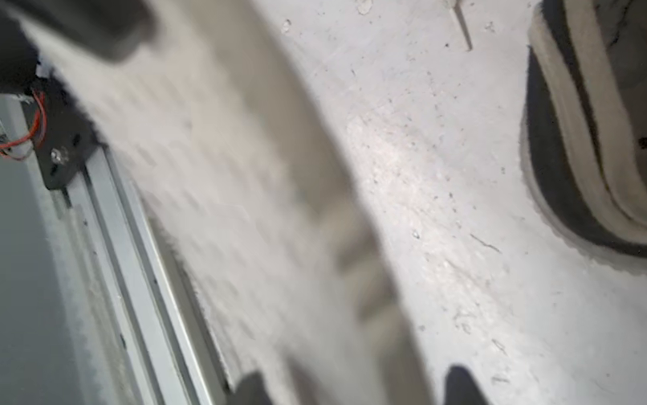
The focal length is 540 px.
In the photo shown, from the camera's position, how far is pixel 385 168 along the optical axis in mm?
245

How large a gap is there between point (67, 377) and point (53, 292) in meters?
0.057

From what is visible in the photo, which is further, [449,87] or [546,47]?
[449,87]

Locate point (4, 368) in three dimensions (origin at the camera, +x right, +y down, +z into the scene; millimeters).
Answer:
(-256, 118, 482)

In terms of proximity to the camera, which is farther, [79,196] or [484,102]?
[79,196]

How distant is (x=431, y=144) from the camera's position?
230 mm

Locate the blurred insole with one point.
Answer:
(269, 148)

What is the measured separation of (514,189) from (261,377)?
0.144 metres

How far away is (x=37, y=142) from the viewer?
0.422 m

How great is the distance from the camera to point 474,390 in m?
0.094

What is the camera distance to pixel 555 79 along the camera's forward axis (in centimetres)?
13.5

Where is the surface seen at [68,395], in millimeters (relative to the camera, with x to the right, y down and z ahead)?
(-178, 121, 422)

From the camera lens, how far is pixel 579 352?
204mm

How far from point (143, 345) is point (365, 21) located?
0.242 m

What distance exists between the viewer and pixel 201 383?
1.087 feet

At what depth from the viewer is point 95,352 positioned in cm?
39.9

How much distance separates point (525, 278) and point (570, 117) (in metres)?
0.094

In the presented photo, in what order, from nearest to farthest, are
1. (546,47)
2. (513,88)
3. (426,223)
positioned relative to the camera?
(546,47)
(513,88)
(426,223)
